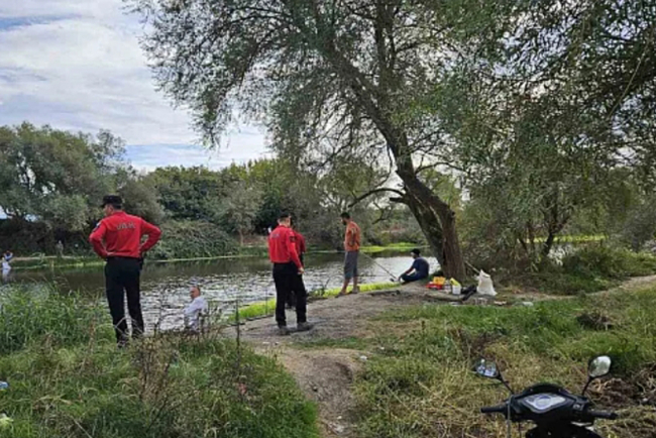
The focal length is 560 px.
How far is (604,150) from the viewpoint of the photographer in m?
3.50

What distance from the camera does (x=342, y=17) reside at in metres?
9.87

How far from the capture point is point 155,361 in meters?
4.31

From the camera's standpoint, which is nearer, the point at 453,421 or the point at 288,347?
the point at 453,421

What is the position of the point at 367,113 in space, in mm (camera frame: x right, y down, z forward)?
(782, -2070, 10927)

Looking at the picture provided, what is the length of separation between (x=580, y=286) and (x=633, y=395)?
8.79m

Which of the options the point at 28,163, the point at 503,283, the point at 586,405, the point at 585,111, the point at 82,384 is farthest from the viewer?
the point at 28,163

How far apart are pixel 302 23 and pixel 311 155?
10.5ft

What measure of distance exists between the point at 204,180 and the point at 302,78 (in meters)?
42.1

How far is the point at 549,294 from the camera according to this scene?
13142mm

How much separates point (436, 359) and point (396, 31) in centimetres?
708

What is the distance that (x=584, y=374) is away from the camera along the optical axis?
5928 millimetres

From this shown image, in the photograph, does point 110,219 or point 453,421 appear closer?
point 453,421

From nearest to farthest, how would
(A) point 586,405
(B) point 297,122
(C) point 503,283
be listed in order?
(A) point 586,405, (B) point 297,122, (C) point 503,283

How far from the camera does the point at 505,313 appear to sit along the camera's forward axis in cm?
864

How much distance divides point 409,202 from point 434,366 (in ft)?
26.9

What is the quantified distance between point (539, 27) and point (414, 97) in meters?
4.86

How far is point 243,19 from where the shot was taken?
10942mm

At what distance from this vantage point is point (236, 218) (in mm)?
45725

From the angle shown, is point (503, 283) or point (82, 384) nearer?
point (82, 384)

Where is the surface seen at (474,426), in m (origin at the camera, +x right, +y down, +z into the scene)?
(1.21, 1.70, 4.62)

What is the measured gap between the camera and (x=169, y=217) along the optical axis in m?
45.1

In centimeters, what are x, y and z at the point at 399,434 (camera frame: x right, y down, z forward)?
(57, 173, 451)
